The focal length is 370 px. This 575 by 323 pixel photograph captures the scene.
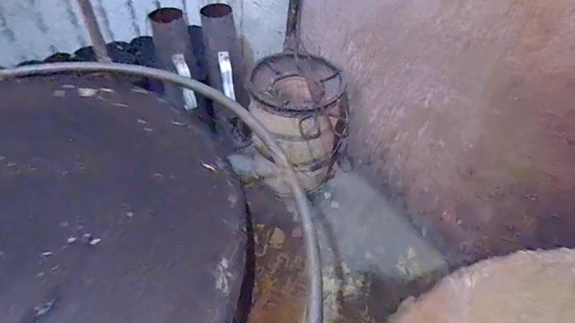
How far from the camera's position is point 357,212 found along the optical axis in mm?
1127

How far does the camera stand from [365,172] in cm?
116.9

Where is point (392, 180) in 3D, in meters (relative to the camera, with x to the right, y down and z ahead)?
(0.308, 0.056, 1.075)

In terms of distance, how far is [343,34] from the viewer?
1058mm

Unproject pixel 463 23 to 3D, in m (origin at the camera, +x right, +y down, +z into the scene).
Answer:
(0.366, -0.288, 0.762)

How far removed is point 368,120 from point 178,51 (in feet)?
1.880

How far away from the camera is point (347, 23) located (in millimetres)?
1037

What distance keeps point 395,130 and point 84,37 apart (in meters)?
1.160

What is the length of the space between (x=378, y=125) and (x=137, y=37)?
3.212 ft

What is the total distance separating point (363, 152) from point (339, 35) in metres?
0.360

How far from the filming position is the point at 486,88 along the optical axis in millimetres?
744

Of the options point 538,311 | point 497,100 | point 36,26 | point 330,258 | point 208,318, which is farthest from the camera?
point 36,26

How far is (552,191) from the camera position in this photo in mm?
698

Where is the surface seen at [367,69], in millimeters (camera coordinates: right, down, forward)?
(224, -257, 1026)

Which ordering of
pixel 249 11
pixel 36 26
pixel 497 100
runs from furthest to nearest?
pixel 36 26 → pixel 249 11 → pixel 497 100

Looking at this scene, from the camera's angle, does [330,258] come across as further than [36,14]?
No

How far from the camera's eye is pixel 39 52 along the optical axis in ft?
4.272

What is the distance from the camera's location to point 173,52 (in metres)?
0.999

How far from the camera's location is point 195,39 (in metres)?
1.021

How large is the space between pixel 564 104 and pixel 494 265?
341 millimetres

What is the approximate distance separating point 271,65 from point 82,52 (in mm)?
806

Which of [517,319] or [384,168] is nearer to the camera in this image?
[517,319]
